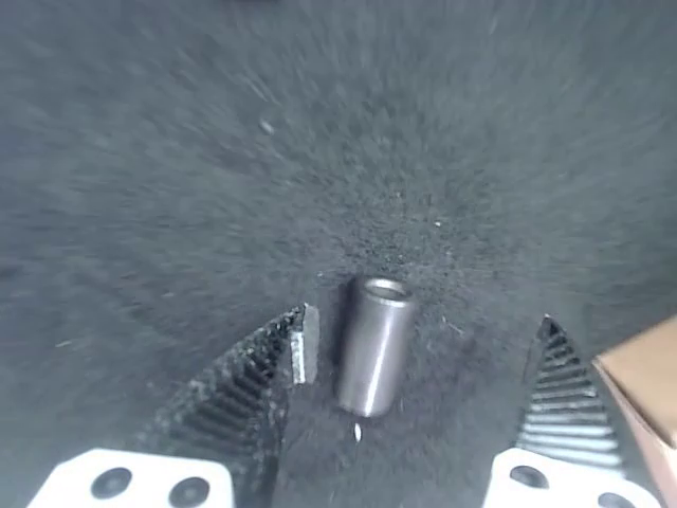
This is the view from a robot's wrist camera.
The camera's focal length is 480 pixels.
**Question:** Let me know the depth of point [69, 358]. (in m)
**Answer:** Around 0.149 metres.

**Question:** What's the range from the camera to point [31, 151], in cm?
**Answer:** Around 13.3 centimetres.

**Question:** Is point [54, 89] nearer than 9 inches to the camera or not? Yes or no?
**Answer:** Yes.

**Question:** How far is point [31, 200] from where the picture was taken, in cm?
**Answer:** Around 13.6 centimetres.

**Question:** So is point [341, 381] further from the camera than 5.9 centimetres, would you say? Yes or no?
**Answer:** Yes.

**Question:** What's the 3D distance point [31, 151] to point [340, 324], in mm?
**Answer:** Around 100 millimetres.

